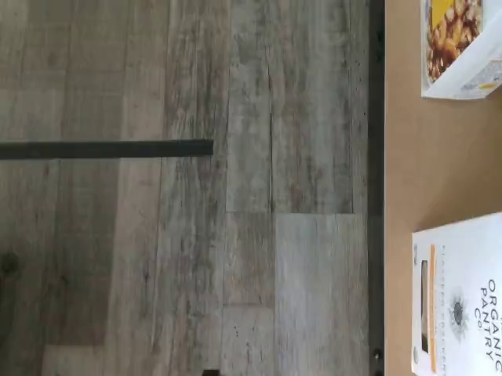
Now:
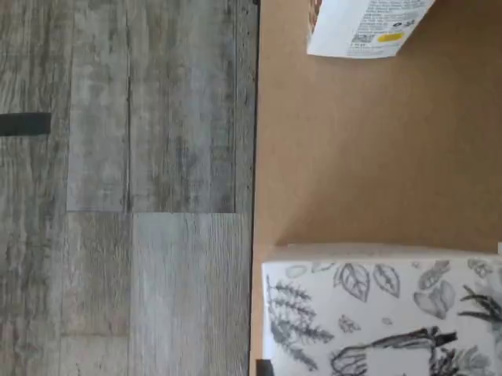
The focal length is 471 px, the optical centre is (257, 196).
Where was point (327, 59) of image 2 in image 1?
[435, 100]
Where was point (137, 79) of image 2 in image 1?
[277, 114]
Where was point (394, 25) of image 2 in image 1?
[494, 79]
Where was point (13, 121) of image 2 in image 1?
[185, 145]
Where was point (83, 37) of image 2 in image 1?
[236, 84]
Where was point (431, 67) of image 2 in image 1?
out of view
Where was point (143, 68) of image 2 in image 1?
[281, 106]
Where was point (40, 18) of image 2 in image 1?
[203, 69]
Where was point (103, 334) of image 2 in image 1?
[255, 304]
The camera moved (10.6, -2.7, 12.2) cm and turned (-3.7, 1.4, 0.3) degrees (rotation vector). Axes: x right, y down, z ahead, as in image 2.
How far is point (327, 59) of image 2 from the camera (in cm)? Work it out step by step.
In image 1: (435, 100)
Lens distortion: small
Corrected for the turn = (435, 100) rotated by (3.7, -1.4, -0.3) degrees = (424, 68)
Parallax in x = 424 − 327 = 97 px
Pixels from centre = 424 − 257 = 167 px
Depth = (focal length × move right − pixels from centre × move ahead) / parallax = (471 × 10.6 − 167 × 12.2) / 97 = (4992.6 − 2037.4) / 97 = 2955.2 / 97 = 30.5 cm
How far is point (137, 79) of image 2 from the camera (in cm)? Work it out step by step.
In image 1: (277, 114)
Lens distortion: small
Corrected for the turn = (277, 114) rotated by (3.7, -1.4, -0.3) degrees = (265, 82)
Parallax in x = 265 − 137 = 128 px
Pixels from centre = 265 − 257 = 8 px
Depth = (focal length × move right − pixels from centre × move ahead) / parallax = (471 × 10.6 − 8 × 12.2) / 128 = (4992.6 − 97.6) / 128 = 4895 / 128 = 38.2 cm
